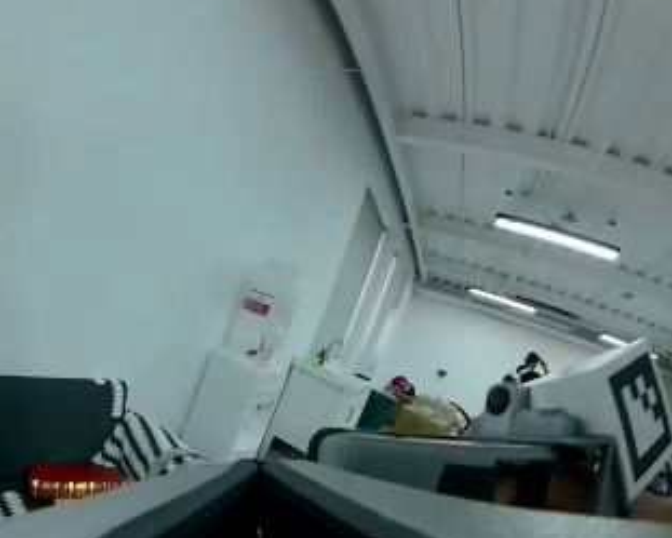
From the camera's viewpoint, the closer of the spot at <325, 286> and the spot at <128, 342> is the spot at <128, 342>.
The depth of the spot at <63, 329> is 0.8 m.
Along the camera's viewing axis, the spot at <104, 424> is 0.9 m out.
Seen from the camera, the spot at <303, 316> lies at a depth of 2.4 m.
As far as I can tell, the spot at <409, 262> is 5.4 m from the camera.
